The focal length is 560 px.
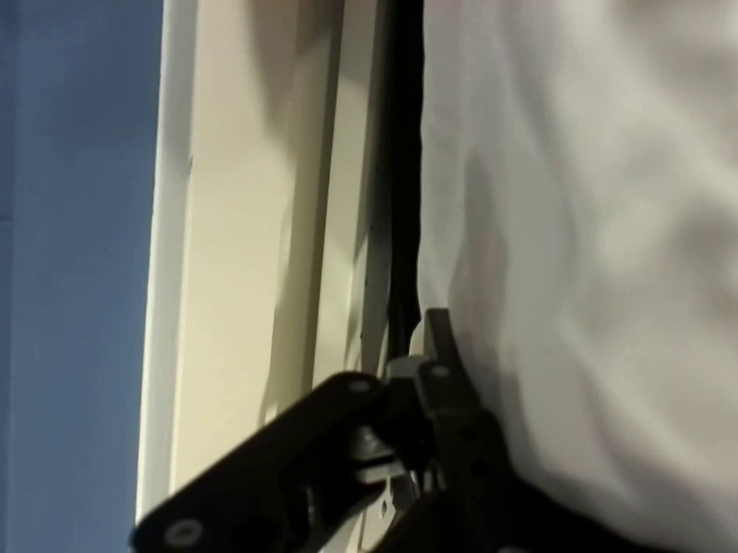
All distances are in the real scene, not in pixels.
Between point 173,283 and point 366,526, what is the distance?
6.69 inches

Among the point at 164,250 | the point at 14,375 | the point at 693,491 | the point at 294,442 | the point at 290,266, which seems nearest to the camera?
the point at 693,491

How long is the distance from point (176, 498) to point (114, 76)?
0.479 ft

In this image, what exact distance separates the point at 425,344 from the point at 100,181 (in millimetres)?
117

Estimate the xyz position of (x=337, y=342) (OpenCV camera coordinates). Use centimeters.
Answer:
(-1.7, 3.7, 31.6)

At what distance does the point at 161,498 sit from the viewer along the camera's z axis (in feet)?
0.730

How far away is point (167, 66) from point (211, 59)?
0.055ft

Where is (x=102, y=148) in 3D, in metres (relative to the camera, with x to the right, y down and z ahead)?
(-0.085, -0.041, 0.182)

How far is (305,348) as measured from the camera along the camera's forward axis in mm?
336

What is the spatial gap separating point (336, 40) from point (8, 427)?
237 millimetres

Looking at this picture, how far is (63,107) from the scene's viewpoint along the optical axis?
168 millimetres

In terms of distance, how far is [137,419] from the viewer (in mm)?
215

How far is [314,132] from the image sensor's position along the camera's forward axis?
0.301 m

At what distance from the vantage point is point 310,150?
303 millimetres

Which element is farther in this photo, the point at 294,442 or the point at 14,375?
the point at 14,375

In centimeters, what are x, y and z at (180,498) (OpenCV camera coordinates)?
(-2.9, 3.5, 8.8)

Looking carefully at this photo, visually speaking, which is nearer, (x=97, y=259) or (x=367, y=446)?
(x=367, y=446)

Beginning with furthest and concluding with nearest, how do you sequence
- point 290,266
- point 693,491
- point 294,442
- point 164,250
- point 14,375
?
point 290,266 → point 164,250 → point 14,375 → point 294,442 → point 693,491

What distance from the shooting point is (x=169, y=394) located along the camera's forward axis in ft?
0.713

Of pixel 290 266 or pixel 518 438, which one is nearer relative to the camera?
pixel 518 438

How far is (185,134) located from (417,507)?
163 millimetres

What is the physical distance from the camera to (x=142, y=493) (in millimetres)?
221

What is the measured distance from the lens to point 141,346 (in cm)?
21.1
